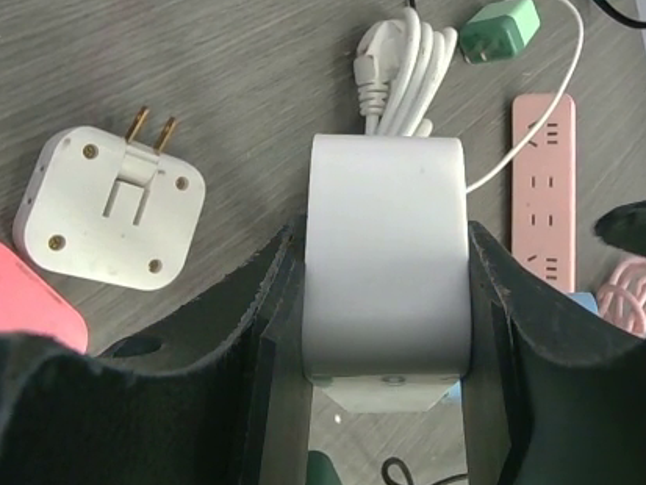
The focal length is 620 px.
Does the white adapter at x=110, y=210 stretch wider than 10 centimeters? (Y/N)
N
Which one is less deep in the scene, the white adapter at x=110, y=210 or the pink power strip at x=545, y=165?
the white adapter
How far is the pink power strip at x=545, y=165 away from the white adapter at x=110, y=210, in cm?
30.5 centimeters
